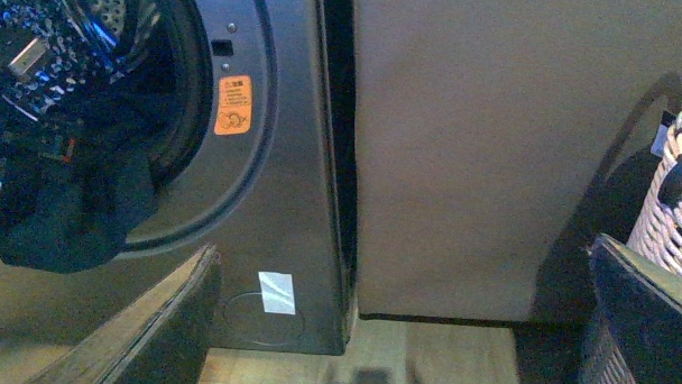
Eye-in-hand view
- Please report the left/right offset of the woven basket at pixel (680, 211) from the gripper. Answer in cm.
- right 21.1 centimetres
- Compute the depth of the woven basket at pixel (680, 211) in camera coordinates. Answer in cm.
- 30.3 centimetres
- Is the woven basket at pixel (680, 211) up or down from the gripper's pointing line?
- down
